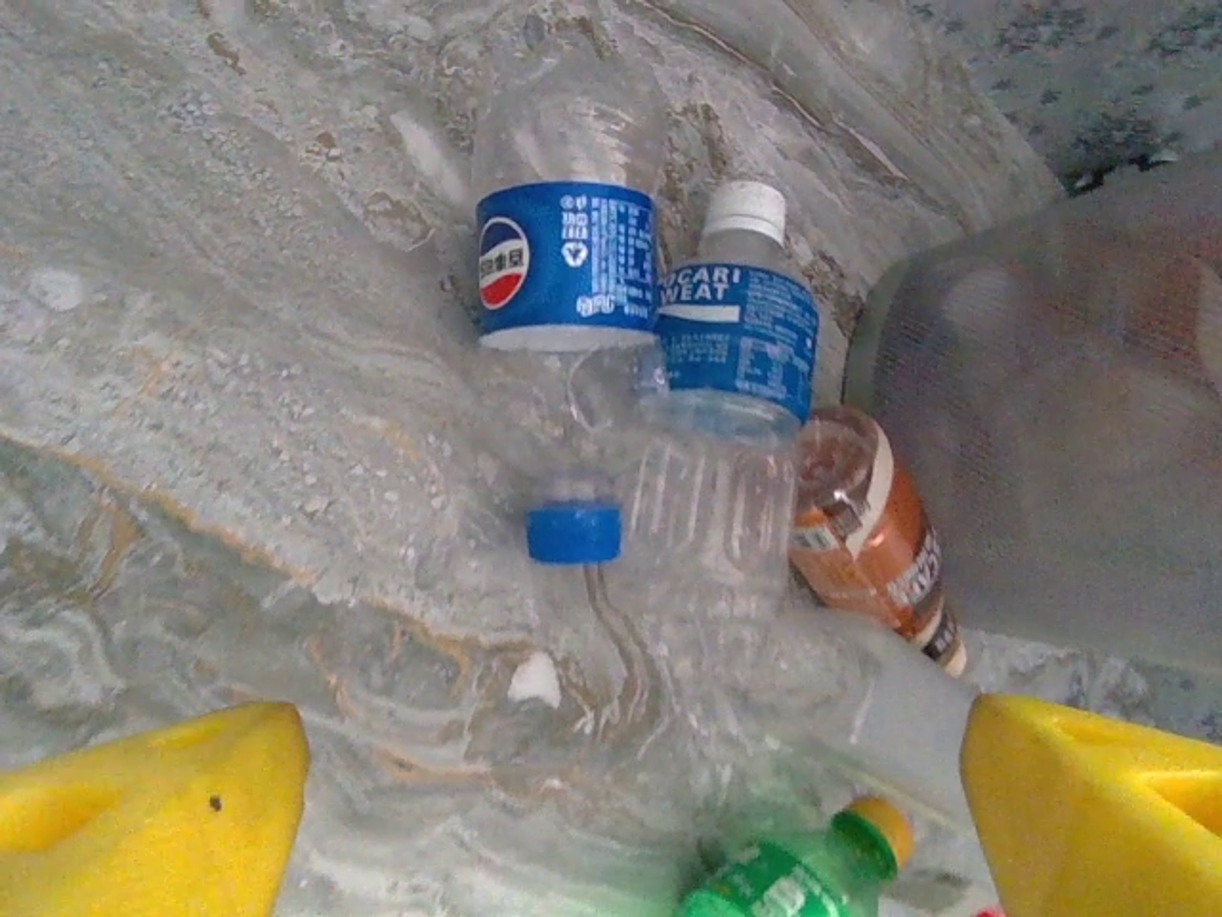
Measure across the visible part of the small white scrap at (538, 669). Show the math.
Physical span: about 1.6 cm
Edge pixels: (534, 698), (542, 651)
Apparent span = sqrt((542 - 534)^2 + (698 - 651)^2) = 48 px
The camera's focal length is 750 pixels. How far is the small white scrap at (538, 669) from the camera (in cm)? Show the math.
Depth = focal length * physical span / apparent span = 750 * 1.6 / 48 = 25.0 cm
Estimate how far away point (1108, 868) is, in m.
0.066
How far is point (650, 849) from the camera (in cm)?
28.5
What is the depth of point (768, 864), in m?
0.274
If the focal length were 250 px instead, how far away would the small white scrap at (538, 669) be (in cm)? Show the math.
Depth = focal length * physical span / apparent span = 250 * 1.6 / 48 = 8.3 cm
